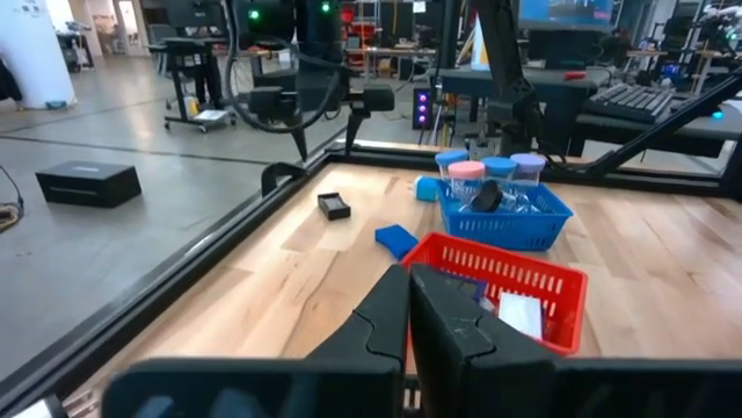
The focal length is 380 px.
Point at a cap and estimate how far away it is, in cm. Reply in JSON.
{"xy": [465, 170], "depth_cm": 44.7}
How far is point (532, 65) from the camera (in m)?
1.169
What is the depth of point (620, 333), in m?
0.346
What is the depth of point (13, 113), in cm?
460.1
